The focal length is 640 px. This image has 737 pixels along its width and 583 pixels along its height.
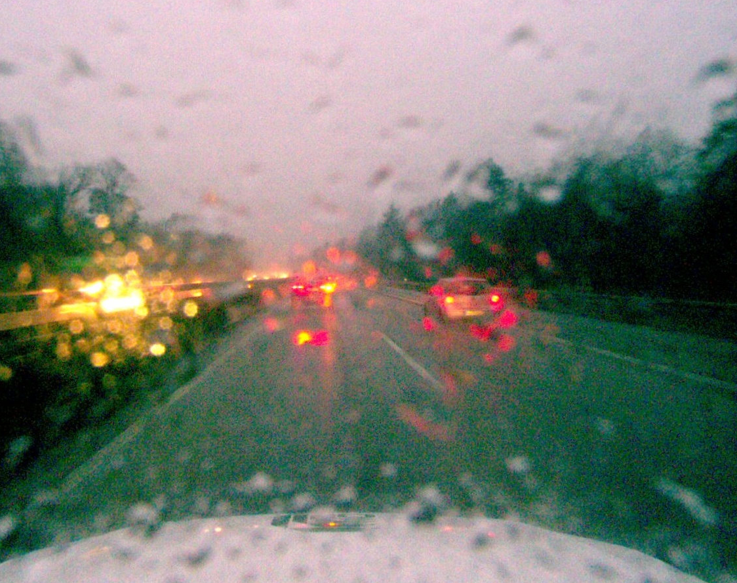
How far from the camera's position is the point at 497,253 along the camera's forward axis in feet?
54.0

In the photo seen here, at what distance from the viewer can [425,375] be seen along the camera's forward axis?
32.1 feet

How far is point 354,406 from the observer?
24.5ft

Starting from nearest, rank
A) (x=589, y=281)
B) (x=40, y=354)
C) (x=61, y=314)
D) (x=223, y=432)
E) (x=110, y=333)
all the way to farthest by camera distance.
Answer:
1. (x=223, y=432)
2. (x=40, y=354)
3. (x=61, y=314)
4. (x=110, y=333)
5. (x=589, y=281)

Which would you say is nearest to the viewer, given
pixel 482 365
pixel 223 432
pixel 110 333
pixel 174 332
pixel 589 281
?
pixel 223 432

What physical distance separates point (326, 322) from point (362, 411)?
62.0 feet

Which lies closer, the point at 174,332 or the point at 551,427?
the point at 551,427

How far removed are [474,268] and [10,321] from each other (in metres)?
11.2

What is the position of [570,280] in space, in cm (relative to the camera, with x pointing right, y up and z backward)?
(750, 44, -2454)

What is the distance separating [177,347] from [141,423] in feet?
17.9

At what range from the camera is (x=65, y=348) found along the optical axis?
8.82 m

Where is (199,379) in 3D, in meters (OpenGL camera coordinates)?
(-2.57, -1.30, -9.47)

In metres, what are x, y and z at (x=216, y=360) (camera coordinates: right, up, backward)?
(-2.78, -1.23, -11.49)

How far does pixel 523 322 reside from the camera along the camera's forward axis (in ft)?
53.3

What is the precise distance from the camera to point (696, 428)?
6392mm

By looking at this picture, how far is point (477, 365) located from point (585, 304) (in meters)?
9.65

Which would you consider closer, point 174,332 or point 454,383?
point 174,332

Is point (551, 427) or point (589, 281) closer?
point (551, 427)

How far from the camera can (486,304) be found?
16.5 metres

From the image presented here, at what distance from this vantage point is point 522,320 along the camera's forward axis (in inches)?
644

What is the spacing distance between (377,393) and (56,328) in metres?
5.26

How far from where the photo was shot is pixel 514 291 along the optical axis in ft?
54.0

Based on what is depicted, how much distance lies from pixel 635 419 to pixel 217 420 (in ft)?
14.1
